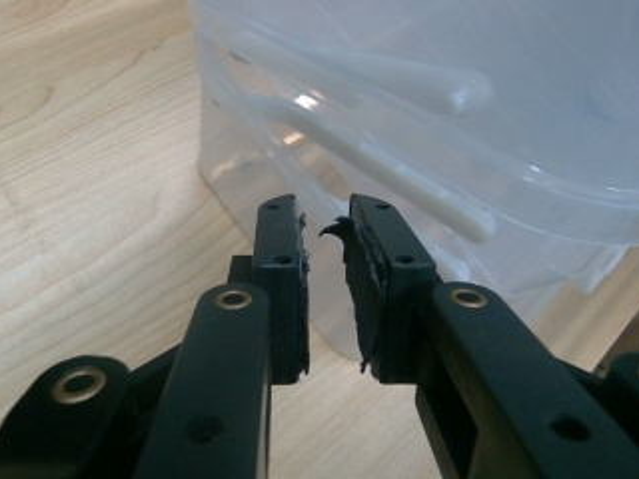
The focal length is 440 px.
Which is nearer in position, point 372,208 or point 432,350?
point 432,350

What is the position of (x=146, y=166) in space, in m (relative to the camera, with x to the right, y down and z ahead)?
(-0.106, -0.045, 0.260)

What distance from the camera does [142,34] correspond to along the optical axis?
0.292 m

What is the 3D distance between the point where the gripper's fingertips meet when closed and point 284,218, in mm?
7

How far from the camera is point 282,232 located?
9.9cm

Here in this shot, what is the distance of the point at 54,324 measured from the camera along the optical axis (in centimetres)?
21.6

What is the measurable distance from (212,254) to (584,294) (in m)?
0.265

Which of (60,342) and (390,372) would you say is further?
(60,342)

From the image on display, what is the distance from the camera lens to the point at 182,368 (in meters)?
0.060

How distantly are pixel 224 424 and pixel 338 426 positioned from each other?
0.676 ft

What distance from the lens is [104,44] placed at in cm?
28.1

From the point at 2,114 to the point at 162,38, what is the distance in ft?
0.377

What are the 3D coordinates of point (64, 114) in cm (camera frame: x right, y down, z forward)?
(-15.7, -7.7, 25.6)

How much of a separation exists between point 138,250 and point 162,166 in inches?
2.22

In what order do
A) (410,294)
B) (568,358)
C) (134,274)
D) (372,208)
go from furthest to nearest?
(568,358)
(134,274)
(372,208)
(410,294)

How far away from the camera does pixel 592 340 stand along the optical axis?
313 millimetres

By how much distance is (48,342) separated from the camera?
0.696 ft

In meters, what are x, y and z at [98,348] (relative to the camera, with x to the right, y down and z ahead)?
(-0.115, 0.057, 0.218)

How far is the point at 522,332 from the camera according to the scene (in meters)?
0.070

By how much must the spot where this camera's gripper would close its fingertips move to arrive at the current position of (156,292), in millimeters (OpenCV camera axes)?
(-89, 34, 128)

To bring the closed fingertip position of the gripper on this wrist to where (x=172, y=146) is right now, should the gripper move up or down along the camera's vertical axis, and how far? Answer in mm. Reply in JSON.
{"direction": "up", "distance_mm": 54}

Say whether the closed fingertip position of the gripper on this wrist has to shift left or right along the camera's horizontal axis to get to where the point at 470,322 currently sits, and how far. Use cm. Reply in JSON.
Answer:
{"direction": "right", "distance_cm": 2.7}

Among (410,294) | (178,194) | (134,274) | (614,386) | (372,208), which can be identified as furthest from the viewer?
(178,194)

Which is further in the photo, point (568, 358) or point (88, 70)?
point (568, 358)

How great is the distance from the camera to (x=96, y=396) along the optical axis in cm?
5.7

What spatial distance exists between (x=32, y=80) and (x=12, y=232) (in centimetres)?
10.2
